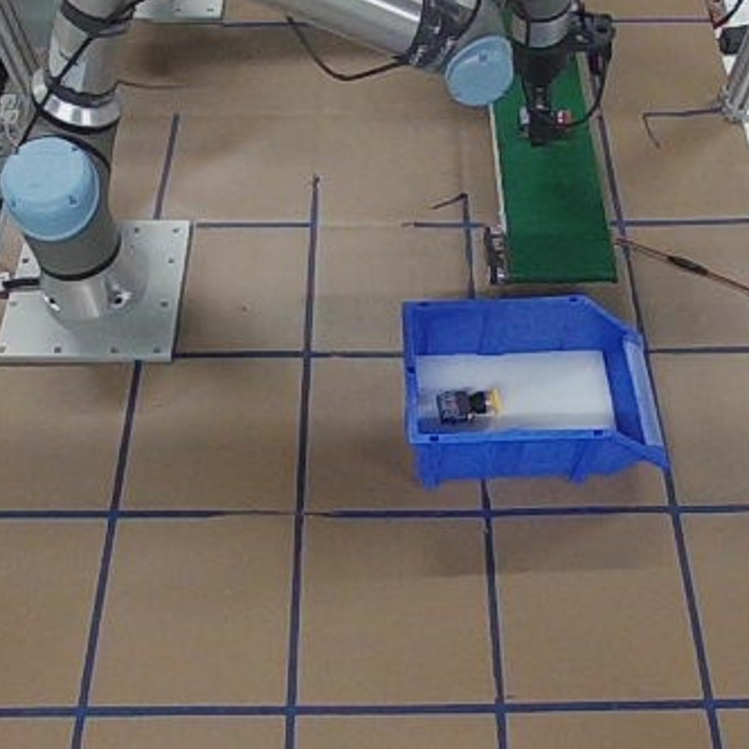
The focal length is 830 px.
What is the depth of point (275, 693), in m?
0.953
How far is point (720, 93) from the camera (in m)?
1.400
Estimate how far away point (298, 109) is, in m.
1.430
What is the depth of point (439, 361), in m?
1.133
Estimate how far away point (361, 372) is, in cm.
116.4
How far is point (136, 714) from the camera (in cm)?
94.2
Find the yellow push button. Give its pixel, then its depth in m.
(453, 405), 1.073 m
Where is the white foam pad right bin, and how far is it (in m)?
(540, 392), 1.112 m
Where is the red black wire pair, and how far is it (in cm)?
(669, 257), 125.9 cm
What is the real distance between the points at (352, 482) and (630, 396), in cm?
37.9
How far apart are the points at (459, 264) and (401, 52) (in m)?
0.413
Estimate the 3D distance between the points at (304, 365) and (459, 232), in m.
0.332
